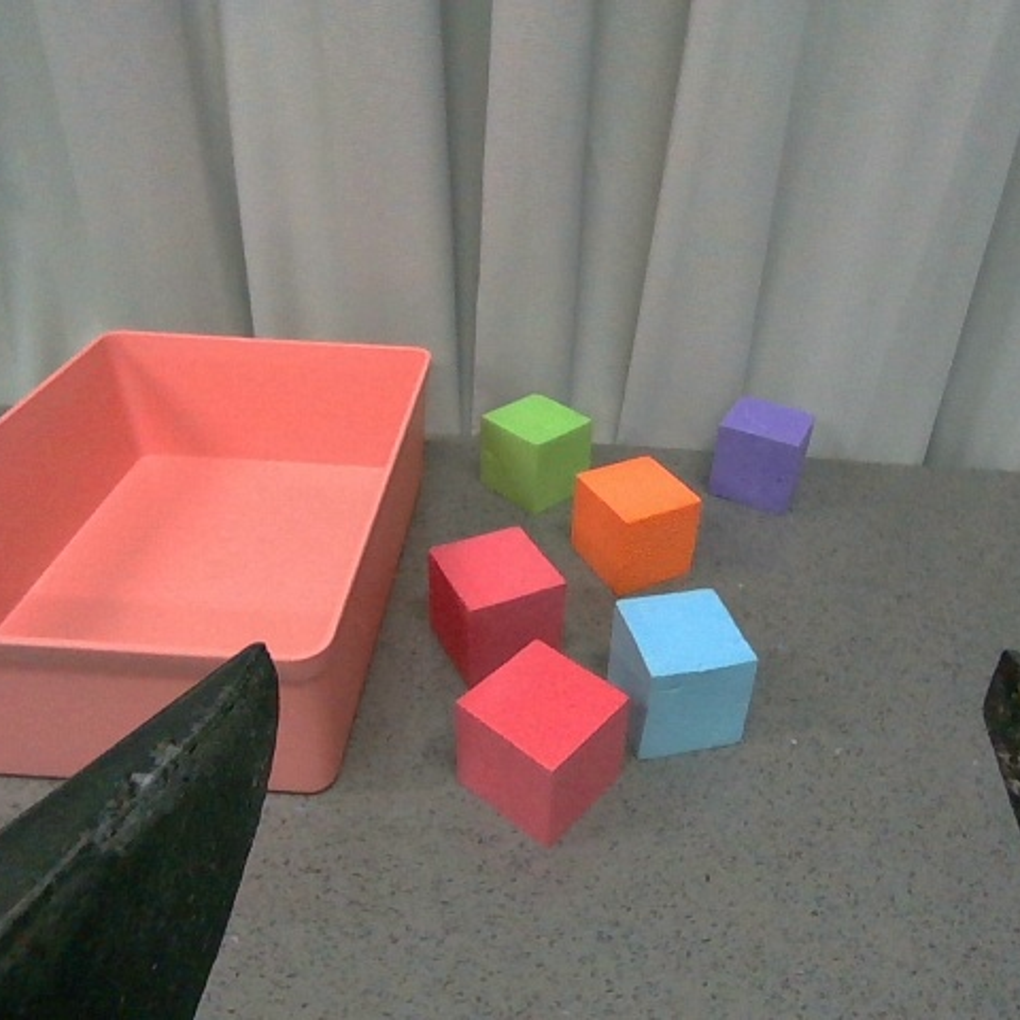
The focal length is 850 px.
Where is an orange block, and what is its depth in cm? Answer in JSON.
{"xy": [636, 521], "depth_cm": 52.9}
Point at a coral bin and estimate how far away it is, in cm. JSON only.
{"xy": [368, 542], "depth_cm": 43.3}
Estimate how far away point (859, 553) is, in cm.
61.8
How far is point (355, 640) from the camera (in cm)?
42.8
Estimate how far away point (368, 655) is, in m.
0.474
